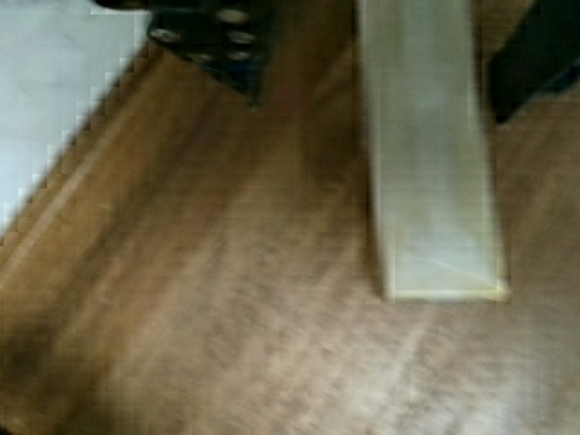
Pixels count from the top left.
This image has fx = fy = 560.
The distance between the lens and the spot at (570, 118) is 18.9 centimetres.
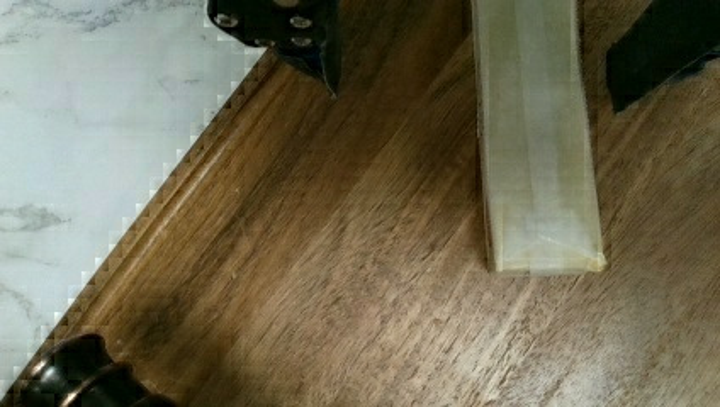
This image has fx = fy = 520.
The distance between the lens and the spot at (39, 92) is 25.4 centimetres.
